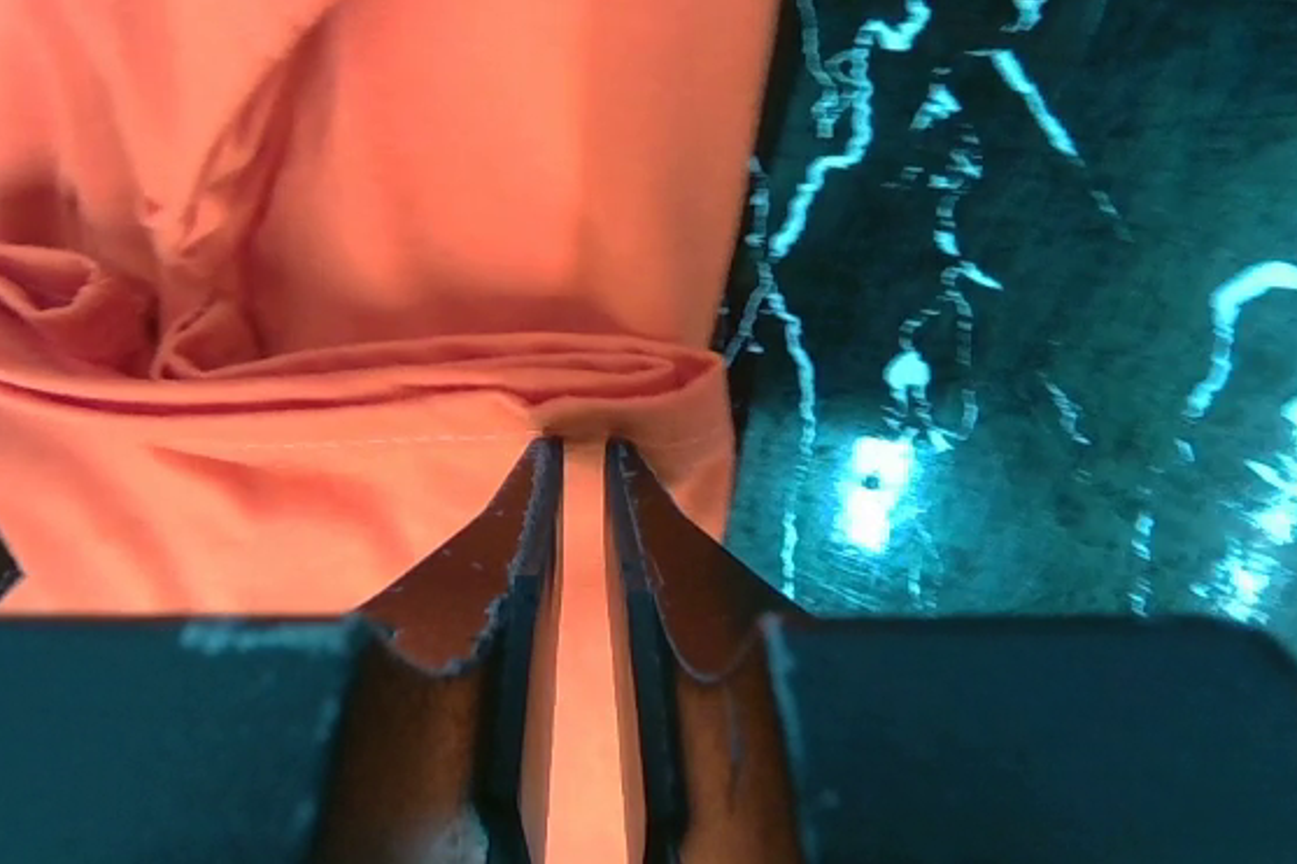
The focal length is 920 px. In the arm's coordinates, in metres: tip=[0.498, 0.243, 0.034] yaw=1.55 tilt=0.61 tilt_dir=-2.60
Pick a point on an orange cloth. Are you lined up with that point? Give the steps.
Orange cloth: pixel (294, 117)
Where the gripper would land if it went straight down: (593, 446)
Error right in the image ~ -0.053 m
Error up in the image ~ 0.053 m
Image right, in the arm's axes = (cos(yaw), sin(yaw)) = (cos(1.55), sin(1.55)) = (0.021, 1.000)
Image up, in the arm's axes = (-sin(yaw), cos(yaw)) = (-1.000, 0.021)
Move = error right * image right + error up * image up = -0.053 * (0.021, 1.000) + 0.053 * (-1.000, 0.021) = (-0.054, -0.052) m
Target = tip + move = (0.498, 0.243) + (-0.054, -0.052) = (0.444, 0.191) m
Distance to move = sqrt((-0.054)**2 + (-0.052)**2) = 0.075 m
Lined up (within 0.02 m)? 0.075 >= 0.02, so no
